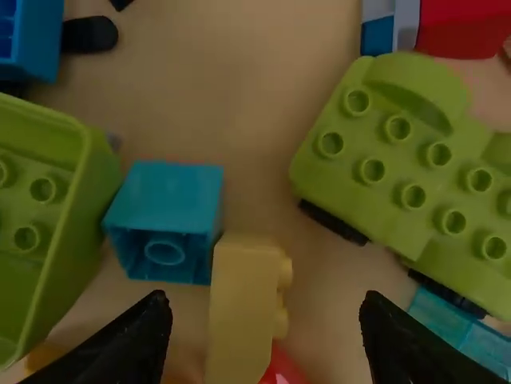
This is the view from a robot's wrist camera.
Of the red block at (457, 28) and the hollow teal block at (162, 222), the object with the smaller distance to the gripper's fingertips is the hollow teal block.
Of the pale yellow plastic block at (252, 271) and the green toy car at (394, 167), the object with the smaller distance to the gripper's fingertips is the pale yellow plastic block.
